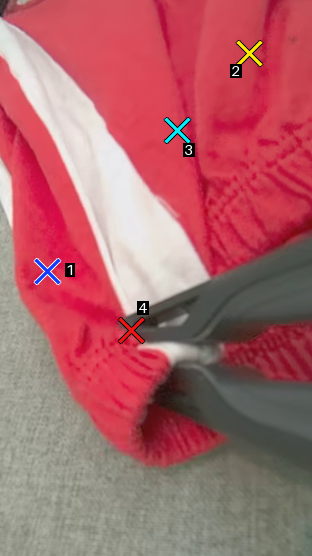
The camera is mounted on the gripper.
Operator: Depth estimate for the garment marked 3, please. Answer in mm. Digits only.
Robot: 155
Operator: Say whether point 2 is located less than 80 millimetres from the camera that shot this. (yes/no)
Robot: No
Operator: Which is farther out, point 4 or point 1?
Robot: point 1
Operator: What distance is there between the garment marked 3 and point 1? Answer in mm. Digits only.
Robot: 62
